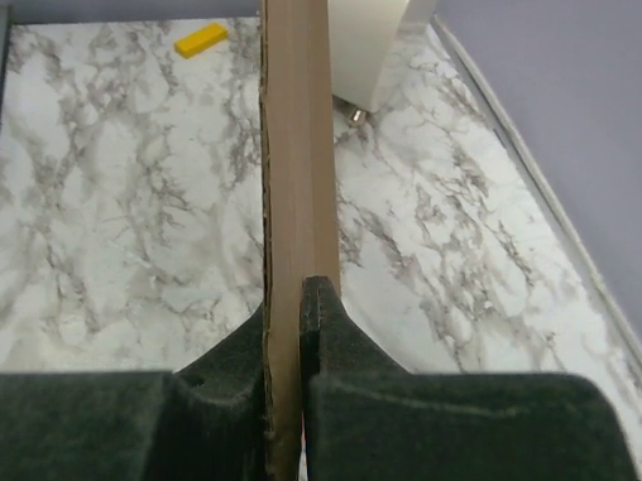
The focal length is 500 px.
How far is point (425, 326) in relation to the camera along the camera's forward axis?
0.578m

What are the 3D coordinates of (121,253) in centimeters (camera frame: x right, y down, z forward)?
(-23.0, 1.4, 57.6)

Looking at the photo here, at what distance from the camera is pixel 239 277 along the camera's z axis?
580mm

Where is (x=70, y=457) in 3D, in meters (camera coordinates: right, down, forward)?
(-0.016, 0.014, 0.031)

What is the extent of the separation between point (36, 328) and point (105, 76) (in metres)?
0.394

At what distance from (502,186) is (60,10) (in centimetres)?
75.9

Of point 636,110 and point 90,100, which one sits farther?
point 90,100

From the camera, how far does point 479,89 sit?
82.8 cm

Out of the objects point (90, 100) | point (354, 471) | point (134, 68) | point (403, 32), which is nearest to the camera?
point (354, 471)

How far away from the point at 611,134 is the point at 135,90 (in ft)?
2.135

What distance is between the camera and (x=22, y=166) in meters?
0.623

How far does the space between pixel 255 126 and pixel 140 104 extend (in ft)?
0.549

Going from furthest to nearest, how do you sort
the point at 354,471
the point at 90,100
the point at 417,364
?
1. the point at 90,100
2. the point at 417,364
3. the point at 354,471

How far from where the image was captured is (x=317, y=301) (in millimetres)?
120

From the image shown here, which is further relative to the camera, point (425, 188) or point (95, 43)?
point (95, 43)

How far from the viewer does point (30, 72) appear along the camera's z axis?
0.711 meters

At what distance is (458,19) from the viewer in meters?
0.900

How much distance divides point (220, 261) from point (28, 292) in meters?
0.206

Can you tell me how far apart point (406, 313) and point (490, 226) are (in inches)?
7.41

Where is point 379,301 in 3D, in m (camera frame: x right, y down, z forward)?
(0.069, 0.071, 0.588)

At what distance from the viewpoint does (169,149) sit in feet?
2.191

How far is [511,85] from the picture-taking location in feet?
2.578

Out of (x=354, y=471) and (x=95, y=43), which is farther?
(x=95, y=43)
